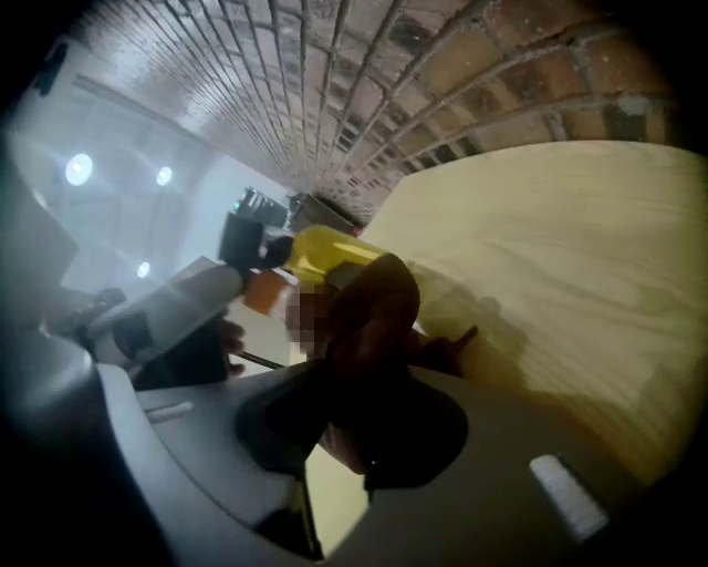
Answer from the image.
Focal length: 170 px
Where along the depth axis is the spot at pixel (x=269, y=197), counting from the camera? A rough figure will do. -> The camera is 4377 millimeters from the spot at pixel (x=269, y=197).
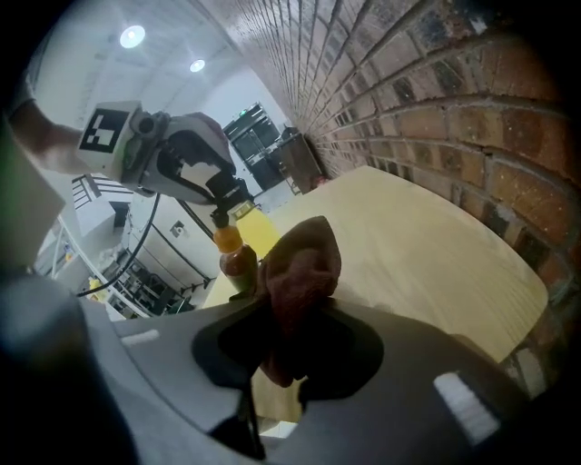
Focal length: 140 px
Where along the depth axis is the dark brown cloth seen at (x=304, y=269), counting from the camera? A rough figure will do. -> The camera is 96 millimeters from the dark brown cloth seen at (x=304, y=269).
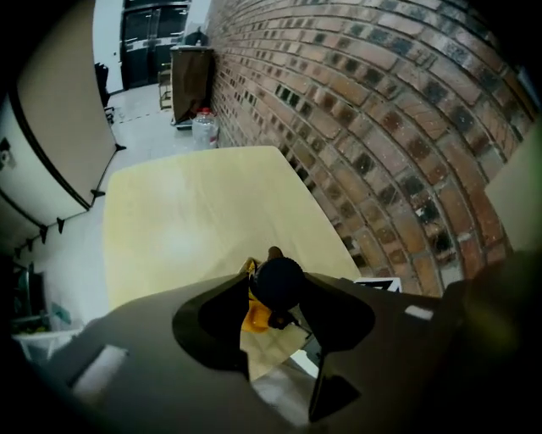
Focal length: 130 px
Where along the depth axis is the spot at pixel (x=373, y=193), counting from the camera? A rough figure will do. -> The camera is 271 millimeters from the spot at pixel (x=373, y=193).
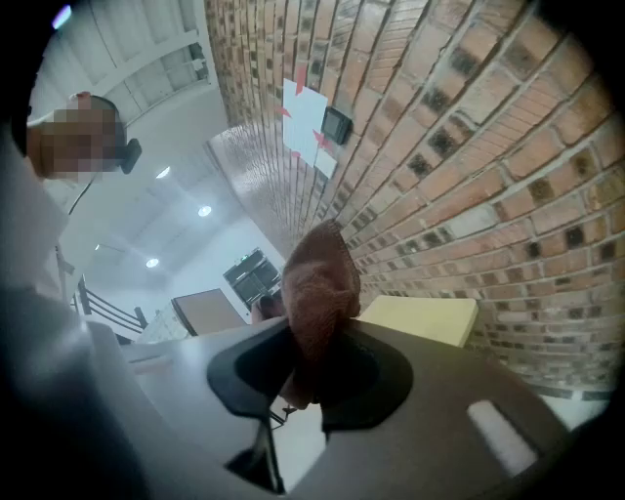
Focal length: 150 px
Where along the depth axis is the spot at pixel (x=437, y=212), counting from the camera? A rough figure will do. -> The camera is 302 millimeters from the spot at pixel (x=437, y=212).
